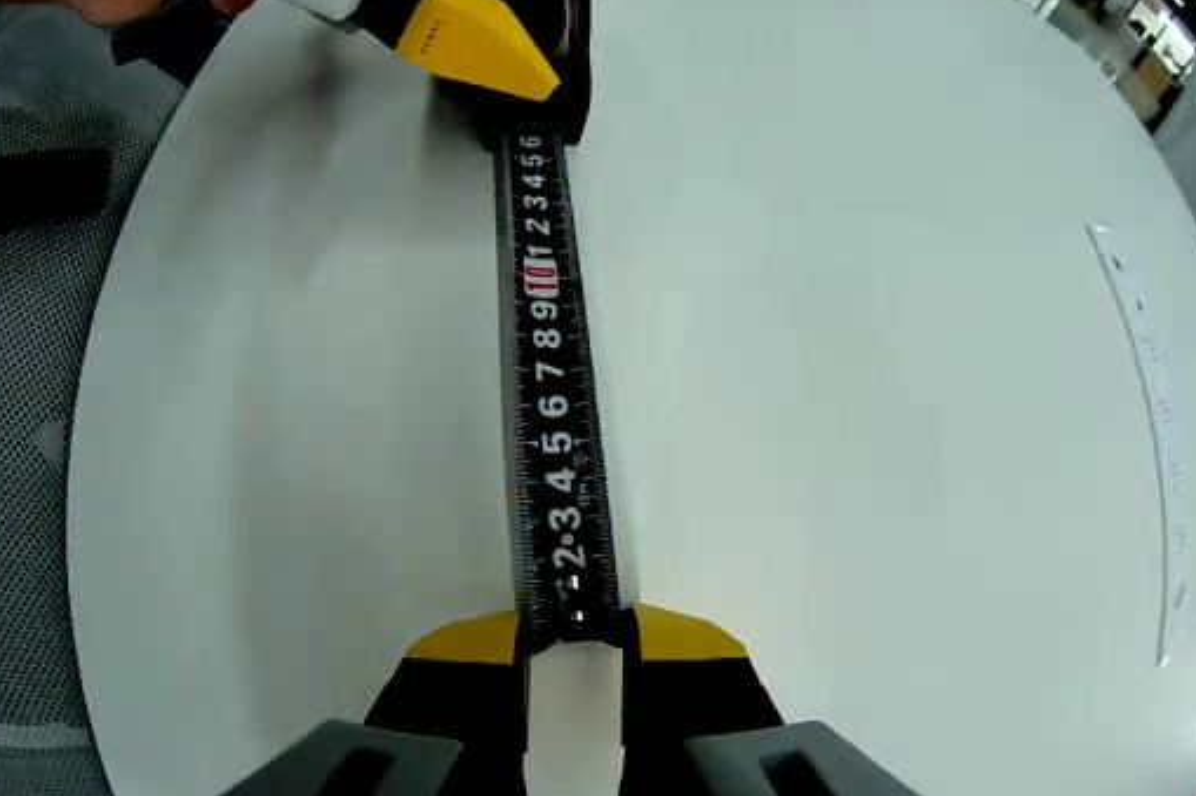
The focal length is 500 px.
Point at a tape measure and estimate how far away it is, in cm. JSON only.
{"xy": [558, 470], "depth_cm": 11.9}
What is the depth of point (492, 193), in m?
0.172
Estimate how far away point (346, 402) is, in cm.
14.6
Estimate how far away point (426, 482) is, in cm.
13.8
